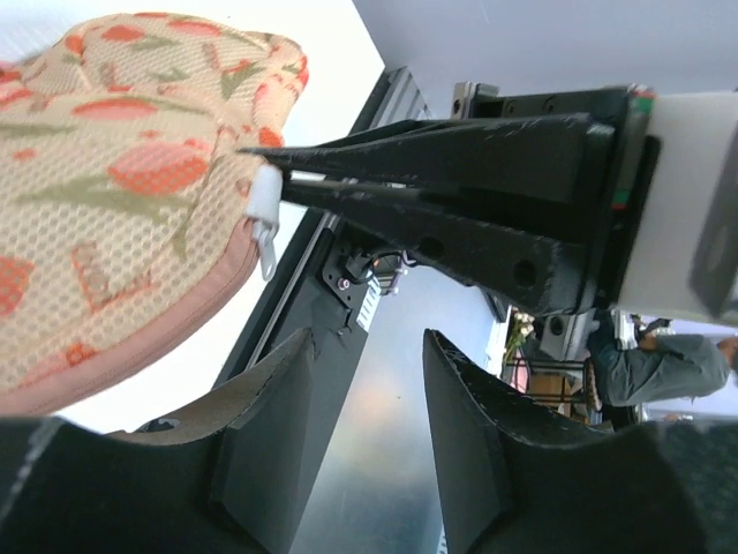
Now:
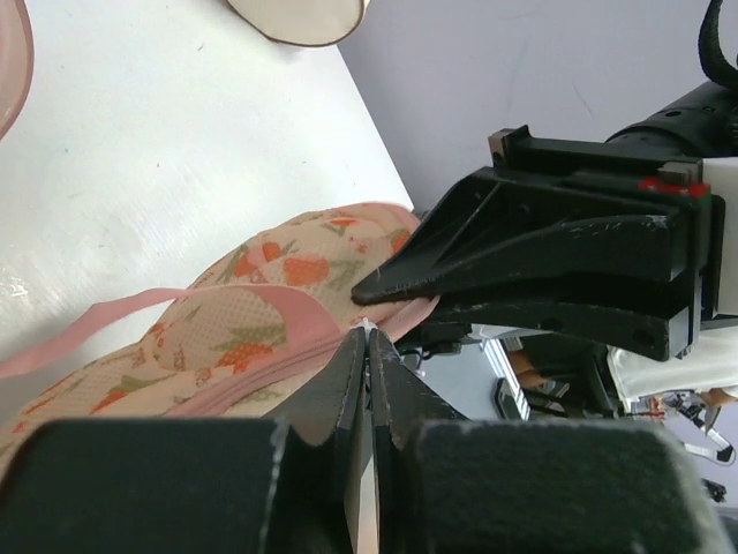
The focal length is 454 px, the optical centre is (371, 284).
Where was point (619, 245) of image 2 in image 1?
moved
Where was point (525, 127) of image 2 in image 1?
moved
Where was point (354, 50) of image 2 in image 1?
out of view
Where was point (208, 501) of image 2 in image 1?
on the gripper
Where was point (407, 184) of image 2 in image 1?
[374, 32]
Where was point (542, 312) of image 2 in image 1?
moved
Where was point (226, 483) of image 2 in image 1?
on the gripper
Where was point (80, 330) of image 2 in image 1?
out of view
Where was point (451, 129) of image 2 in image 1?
out of view
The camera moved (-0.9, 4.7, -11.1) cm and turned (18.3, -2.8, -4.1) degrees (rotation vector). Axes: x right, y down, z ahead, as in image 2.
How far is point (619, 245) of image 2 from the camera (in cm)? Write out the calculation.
Match in image 1: it moved, so can't triangulate
Depth by eye ≈ 15.1 cm
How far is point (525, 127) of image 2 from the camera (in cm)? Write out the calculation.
Match in image 1: it moved, so can't triangulate
Depth by eye ≈ 20.2 cm
